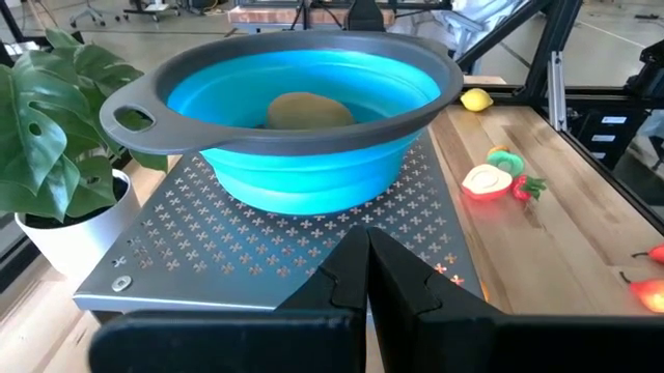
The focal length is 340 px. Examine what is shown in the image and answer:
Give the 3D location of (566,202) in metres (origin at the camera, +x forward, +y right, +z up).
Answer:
(0.477, 0.334, -0.017)

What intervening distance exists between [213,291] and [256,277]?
25mm

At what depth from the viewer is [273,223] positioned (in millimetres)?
231

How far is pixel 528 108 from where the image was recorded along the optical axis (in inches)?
29.68

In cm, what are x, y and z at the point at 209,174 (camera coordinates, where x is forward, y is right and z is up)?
(27.9, -10.4, 1.3)

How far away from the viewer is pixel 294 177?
18.8 cm

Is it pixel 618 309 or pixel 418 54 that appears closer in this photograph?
pixel 418 54

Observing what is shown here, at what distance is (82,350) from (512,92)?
87.2 centimetres

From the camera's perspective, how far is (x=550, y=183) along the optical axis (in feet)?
1.69

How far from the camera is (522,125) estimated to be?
0.68 metres

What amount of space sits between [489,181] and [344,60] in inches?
11.23

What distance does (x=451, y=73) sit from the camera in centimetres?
21.8

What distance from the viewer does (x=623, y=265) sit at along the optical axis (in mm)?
386

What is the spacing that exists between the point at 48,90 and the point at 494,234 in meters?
0.46

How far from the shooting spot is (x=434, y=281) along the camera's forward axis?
2.74 inches

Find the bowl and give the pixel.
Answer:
(302, 115)

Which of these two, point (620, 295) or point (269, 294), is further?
point (620, 295)

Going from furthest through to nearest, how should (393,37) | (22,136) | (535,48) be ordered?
(535,48), (393,37), (22,136)
